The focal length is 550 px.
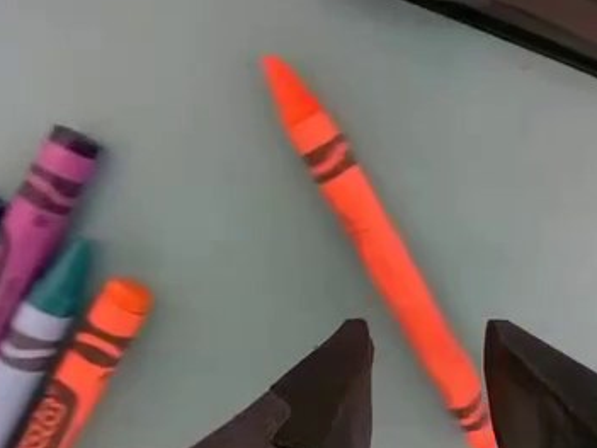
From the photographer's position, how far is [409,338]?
0.385 feet

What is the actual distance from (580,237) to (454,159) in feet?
0.115

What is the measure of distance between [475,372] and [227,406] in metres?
0.054

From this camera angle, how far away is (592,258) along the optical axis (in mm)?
118

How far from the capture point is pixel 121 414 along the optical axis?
4.43 inches

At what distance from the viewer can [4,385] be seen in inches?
4.05

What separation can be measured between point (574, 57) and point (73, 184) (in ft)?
0.334

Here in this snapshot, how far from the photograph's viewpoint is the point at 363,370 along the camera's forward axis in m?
0.084

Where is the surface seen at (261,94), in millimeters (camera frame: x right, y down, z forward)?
(-7, -25, 109)

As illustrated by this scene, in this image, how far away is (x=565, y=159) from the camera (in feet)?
0.377

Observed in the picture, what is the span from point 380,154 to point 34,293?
6.8 cm

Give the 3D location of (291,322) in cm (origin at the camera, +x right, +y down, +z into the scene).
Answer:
(-0.1, 2.0, 11.4)

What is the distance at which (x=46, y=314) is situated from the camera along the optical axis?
10.3 centimetres

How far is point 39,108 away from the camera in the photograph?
105 mm

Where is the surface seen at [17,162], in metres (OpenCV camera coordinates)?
(-0.049, -0.011, 0.106)

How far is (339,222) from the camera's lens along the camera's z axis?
11.3 cm

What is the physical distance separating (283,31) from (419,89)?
29 millimetres

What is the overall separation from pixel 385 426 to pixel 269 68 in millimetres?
79
